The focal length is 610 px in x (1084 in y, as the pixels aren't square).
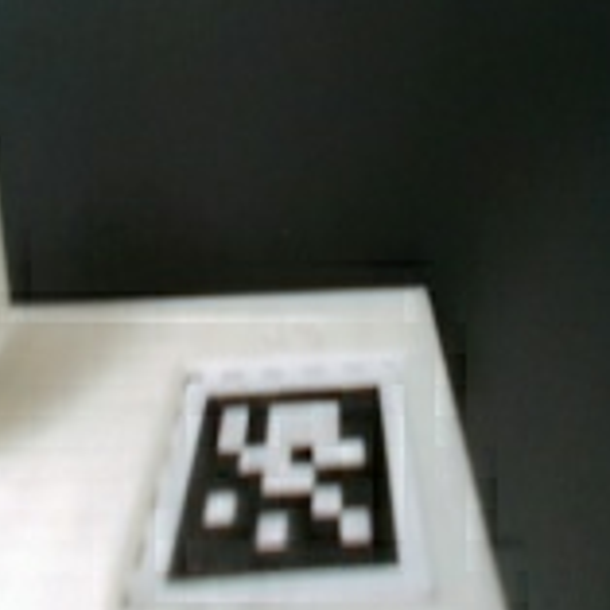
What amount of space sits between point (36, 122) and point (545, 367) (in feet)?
0.262

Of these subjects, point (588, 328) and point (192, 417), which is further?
point (588, 328)

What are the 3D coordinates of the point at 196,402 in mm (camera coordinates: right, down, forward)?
(-12, 6, 72)

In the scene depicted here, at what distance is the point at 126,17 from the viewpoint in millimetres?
87

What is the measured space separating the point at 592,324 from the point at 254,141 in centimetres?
5.6

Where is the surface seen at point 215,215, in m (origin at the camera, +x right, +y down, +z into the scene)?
(-0.013, -0.008, 0.093)

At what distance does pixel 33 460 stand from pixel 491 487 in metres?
0.069

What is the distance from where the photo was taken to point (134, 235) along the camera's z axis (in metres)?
0.093

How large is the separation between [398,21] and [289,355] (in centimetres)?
3.2

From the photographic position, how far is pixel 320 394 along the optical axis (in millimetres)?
72

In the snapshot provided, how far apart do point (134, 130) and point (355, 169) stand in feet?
0.106

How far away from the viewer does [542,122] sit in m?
0.090

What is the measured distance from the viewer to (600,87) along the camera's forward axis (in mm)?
89

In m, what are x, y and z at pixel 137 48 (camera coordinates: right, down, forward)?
(-0.024, -0.020, 0.088)

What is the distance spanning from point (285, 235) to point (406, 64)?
2.3 centimetres

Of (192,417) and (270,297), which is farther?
(270,297)

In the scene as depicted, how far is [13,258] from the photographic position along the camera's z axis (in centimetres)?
9.4

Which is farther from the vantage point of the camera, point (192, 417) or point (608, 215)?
point (608, 215)

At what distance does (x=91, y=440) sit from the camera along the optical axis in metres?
0.068

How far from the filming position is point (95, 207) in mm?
92

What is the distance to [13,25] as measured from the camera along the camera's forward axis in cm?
8.7
